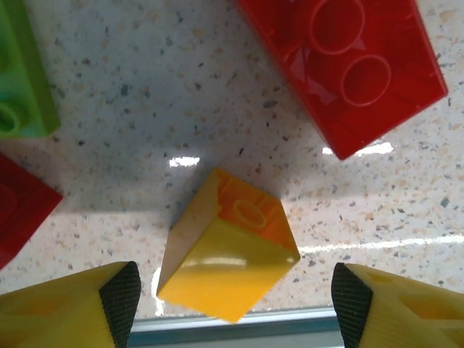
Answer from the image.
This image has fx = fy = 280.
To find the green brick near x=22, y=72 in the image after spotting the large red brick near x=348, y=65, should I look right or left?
left
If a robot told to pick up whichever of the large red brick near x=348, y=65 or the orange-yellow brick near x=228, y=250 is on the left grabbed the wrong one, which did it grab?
the large red brick
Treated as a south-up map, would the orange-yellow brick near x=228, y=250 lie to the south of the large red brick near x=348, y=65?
no
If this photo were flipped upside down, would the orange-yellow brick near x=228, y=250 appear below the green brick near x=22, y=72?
no
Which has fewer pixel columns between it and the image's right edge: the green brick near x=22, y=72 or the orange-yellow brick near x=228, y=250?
the orange-yellow brick
